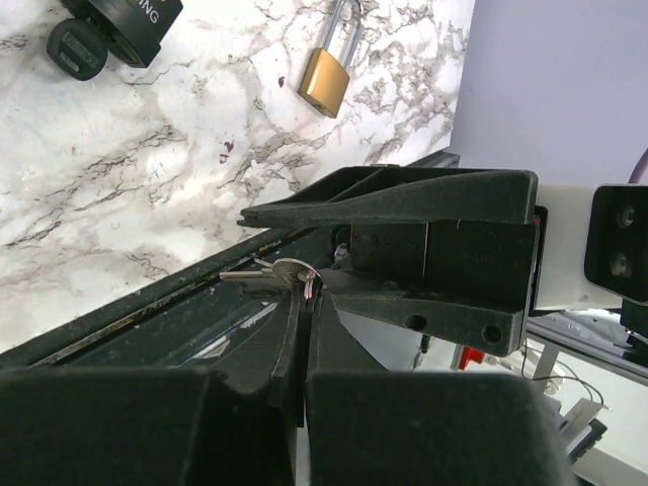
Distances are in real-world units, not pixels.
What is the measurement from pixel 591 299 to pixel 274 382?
15.7 centimetres

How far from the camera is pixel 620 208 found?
0.15 m

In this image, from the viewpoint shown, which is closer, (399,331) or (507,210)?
(507,210)

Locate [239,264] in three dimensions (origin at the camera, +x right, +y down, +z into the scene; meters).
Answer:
(-0.087, 0.017, 0.392)

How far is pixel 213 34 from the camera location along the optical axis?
0.28 meters

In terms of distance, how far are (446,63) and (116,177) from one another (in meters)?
0.54

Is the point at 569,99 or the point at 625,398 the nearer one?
the point at 569,99

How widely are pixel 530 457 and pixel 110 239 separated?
11.66 inches

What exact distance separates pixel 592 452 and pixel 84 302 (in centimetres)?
322.7

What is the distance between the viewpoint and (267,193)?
387 millimetres

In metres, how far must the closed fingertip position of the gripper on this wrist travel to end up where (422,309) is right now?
0.06

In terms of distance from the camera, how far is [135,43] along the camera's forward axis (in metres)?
0.22

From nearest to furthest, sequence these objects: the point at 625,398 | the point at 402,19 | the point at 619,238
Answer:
the point at 619,238 → the point at 402,19 → the point at 625,398

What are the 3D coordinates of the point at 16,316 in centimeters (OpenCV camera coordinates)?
(-19.2, 4.2, 24.2)

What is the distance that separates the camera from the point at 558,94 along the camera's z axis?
0.63 m

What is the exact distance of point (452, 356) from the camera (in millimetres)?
1497

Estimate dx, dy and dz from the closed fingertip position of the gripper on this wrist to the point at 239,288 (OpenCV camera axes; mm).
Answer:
(-82, 21, 250)

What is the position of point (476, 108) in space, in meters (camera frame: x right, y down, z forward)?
(0.269, -0.252, 0.713)

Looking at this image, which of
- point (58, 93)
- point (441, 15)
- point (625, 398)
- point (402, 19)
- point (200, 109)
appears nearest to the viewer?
point (58, 93)

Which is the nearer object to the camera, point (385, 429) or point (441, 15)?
point (385, 429)

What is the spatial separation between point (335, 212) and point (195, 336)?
26.0cm

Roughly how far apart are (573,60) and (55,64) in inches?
26.83

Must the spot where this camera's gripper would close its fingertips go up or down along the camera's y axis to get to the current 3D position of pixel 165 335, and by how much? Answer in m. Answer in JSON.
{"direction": "down", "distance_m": 0.057}

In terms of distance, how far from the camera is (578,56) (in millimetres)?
595

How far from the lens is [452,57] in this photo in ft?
2.05

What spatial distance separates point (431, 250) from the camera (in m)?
0.20

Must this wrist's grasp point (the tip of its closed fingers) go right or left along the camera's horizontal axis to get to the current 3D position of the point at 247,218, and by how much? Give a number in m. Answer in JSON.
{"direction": "left", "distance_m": 0.027}
